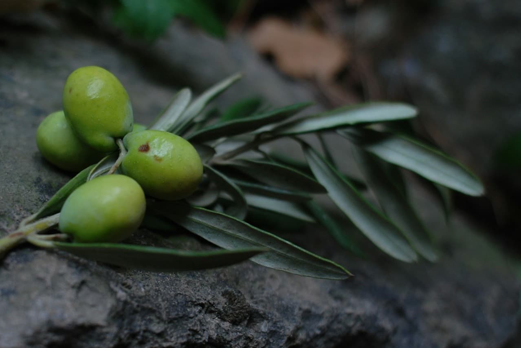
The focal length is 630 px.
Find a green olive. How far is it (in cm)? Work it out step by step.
Position in the image: (104, 210)
Edges: (60, 227), (143, 194)
Apparent span = √((143 − 60)² + (227 − 194)²) = 89 px
Real span ≈ 2.1 cm
Depth = focal length × real span ÷ apparent span = 630 × 2.1 ÷ 89 = 14.9 cm
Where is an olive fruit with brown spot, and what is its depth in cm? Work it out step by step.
Position in the image: (162, 164)
Edges: (123, 140), (198, 185)
Apparent span = √((198 − 123)² + (185 − 140)²) = 87 px
Real span ≈ 2.2 cm
Depth = focal length × real span ÷ apparent span = 630 × 2.2 ÷ 87 = 15.9 cm
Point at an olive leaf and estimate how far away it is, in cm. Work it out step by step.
Position in the image: (158, 256)
Edges: (55, 245), (266, 250)
Apparent span = √((266 − 55)² + (250 − 245)²) = 211 px
Real span ≈ 4.9 cm
Depth = focal length × real span ÷ apparent span = 630 × 4.9 ÷ 211 = 14.6 cm
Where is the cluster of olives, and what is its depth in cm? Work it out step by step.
Position in the image: (106, 136)
Edges: (69, 76), (143, 217)
Apparent span = √((143 − 69)² + (217 − 76)²) = 159 px
Real span ≈ 4.1 cm
Depth = focal length × real span ÷ apparent span = 630 × 4.1 ÷ 159 = 16.2 cm
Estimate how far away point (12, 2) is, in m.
0.25
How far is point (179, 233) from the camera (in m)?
0.19
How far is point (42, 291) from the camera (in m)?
0.15
